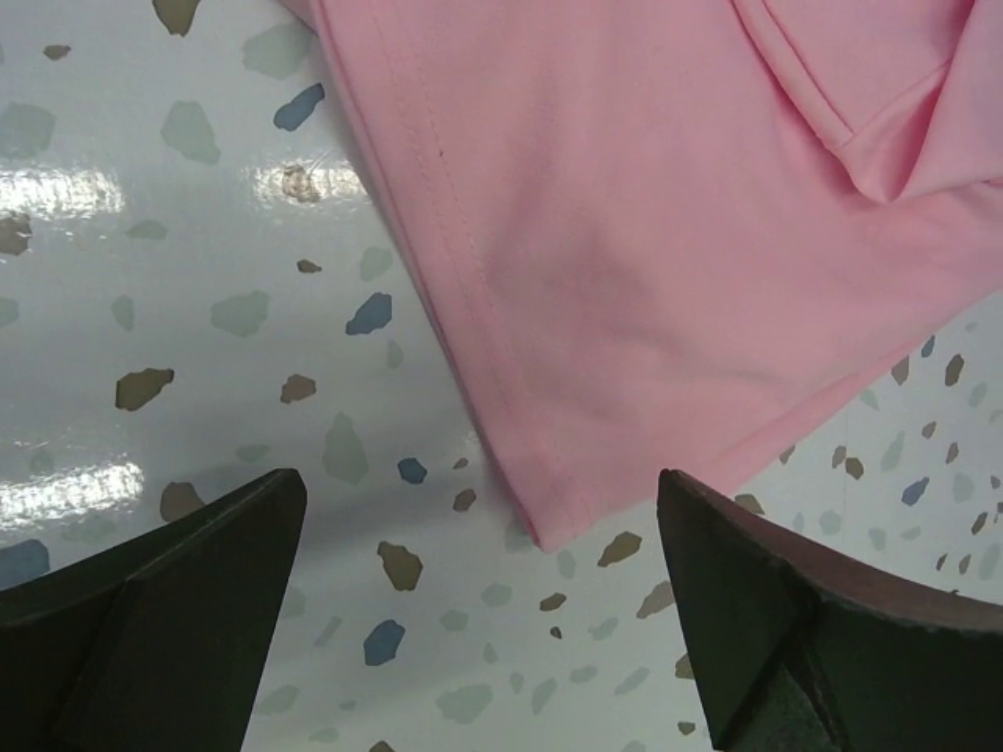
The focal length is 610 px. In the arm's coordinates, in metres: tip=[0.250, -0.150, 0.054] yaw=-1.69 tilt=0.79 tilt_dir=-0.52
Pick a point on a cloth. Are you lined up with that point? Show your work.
Cloth: at (684, 218)
Spot straight below the gripper: (429, 441)
Gap right in the image ≈ 0.082 m
Gap up in the image ≈ 0.070 m
Image right, in the arm's axes = (cos(yaw), sin(yaw)) = (cos(-1.69), sin(-1.69)) = (-0.119, -0.993)
Image up, in the arm's axes = (-sin(yaw), cos(yaw)) = (0.993, -0.119)
Move = gap right × image right + gap up × image up = 0.082 × (-0.119, -0.993) + 0.070 × (0.993, -0.119) = (0.060, -0.090) m
Target = tip + move = (0.250, -0.150) + (0.060, -0.090) = (0.310, -0.240) m
Length of the move = √(0.060² + (-0.090)²) = 0.108 m
Lined up (within 0.02 m)? 0.108 ≥ 0.02, so no
